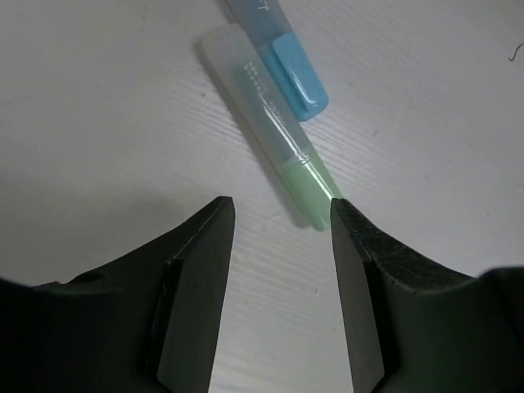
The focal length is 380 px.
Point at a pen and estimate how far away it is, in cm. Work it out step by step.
Position in the image: (231, 54)
Endpoints: (257, 138), (294, 116)
Size in pixels = √((294 - 257)² + (138 - 116)²) = 43 px
Physical size ≈ 2.2 cm
Depth = focal length × physical size / size in pixels = 380 × 2.2 / 43 = 19.4 cm
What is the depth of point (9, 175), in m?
0.161
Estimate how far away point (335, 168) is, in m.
0.226
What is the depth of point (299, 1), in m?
0.212
